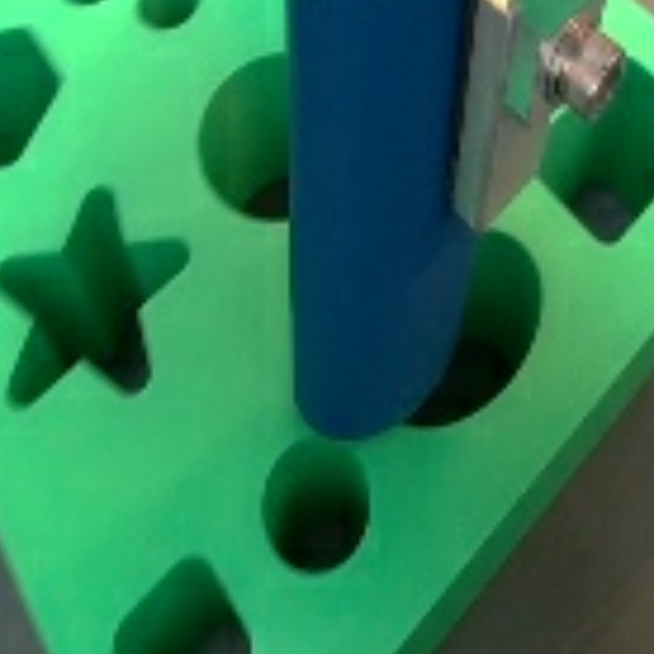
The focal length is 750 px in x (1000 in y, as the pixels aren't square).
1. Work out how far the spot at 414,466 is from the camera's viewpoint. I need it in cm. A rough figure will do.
19 cm
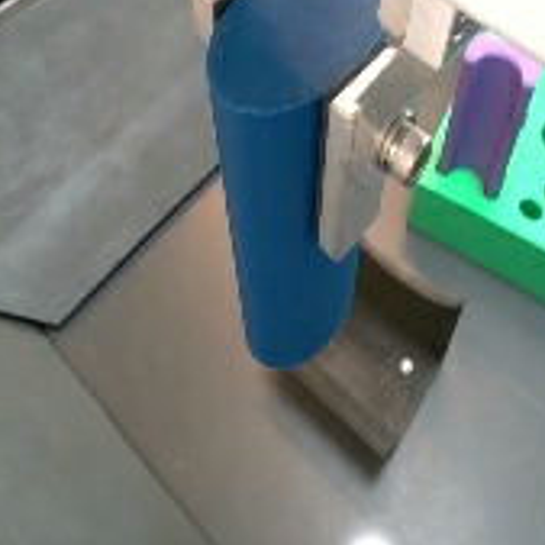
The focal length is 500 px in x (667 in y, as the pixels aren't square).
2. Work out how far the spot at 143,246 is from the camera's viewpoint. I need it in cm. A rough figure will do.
53 cm
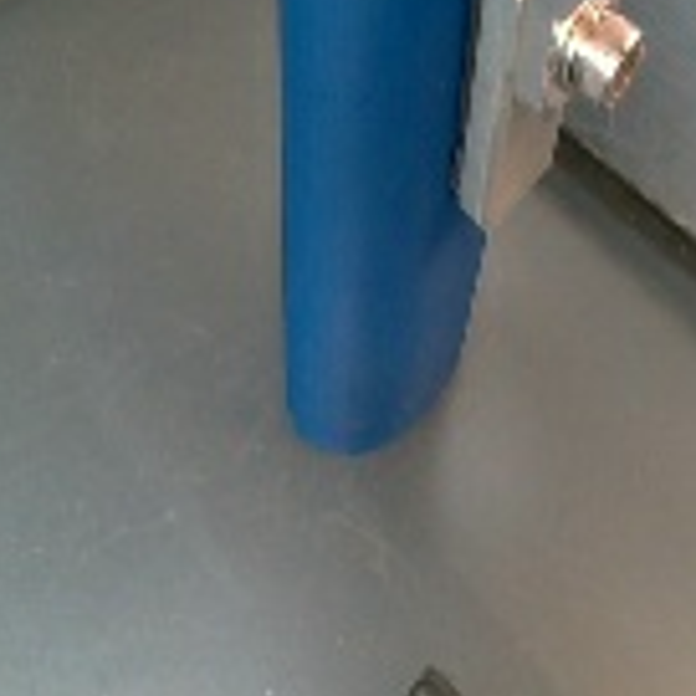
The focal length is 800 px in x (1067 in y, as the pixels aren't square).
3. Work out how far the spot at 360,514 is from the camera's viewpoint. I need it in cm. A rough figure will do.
18 cm
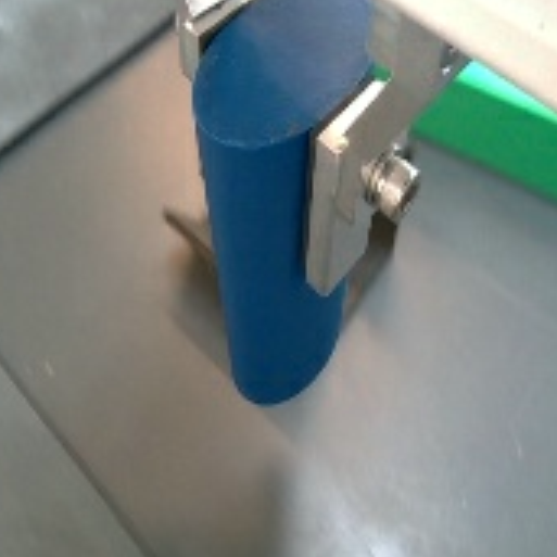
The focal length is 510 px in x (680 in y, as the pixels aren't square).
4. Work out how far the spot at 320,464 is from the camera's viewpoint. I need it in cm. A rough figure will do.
29 cm
